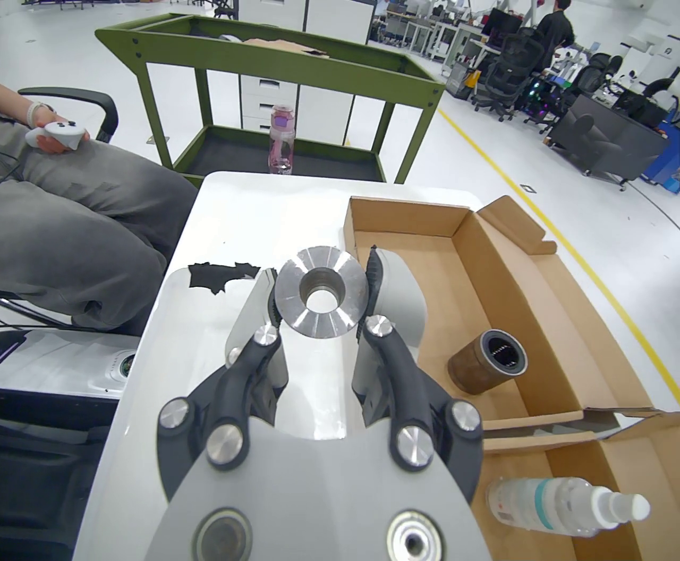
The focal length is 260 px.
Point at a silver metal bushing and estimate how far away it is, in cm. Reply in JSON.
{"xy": [322, 268], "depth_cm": 11.3}
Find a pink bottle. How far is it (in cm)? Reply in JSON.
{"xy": [282, 133], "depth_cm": 73.4}
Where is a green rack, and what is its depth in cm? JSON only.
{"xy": [178, 40], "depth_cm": 45.6}
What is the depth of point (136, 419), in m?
0.241
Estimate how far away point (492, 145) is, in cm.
265.5
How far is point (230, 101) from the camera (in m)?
2.296
